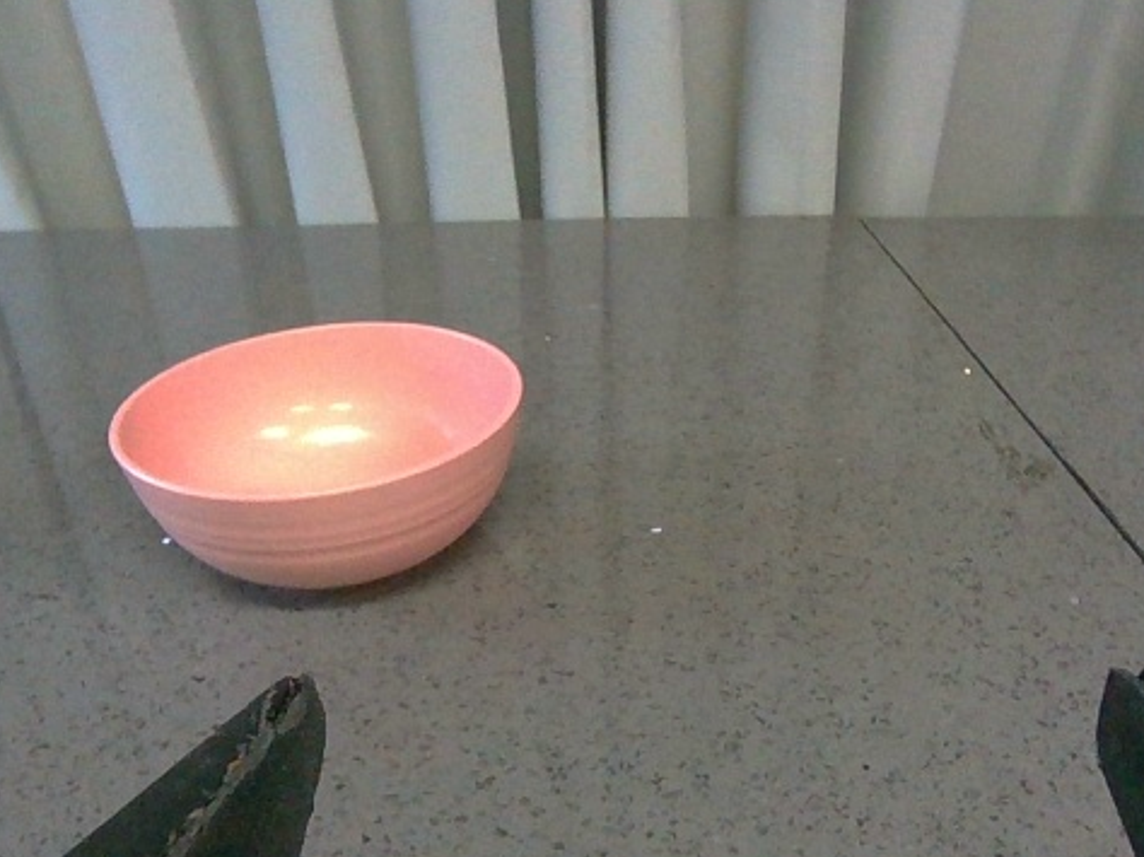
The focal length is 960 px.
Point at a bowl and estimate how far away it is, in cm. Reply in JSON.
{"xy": [310, 457], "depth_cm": 39.0}
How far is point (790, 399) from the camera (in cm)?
45.0
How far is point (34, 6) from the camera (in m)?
0.656
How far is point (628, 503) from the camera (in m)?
0.371
